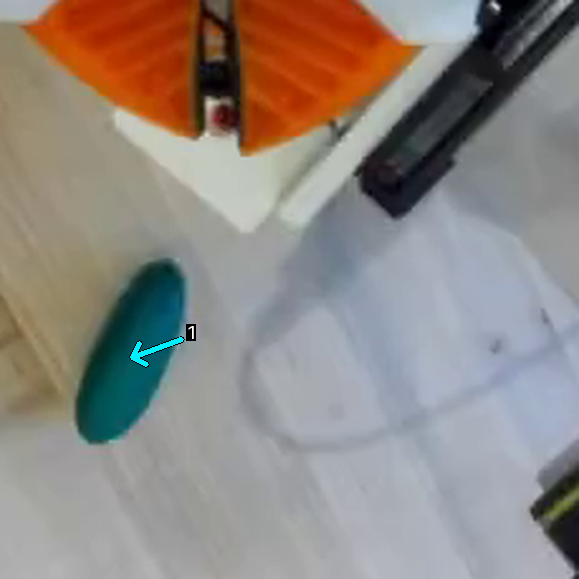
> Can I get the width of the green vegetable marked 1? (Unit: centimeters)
3.3 cm.
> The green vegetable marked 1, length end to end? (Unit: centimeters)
9.2 cm.
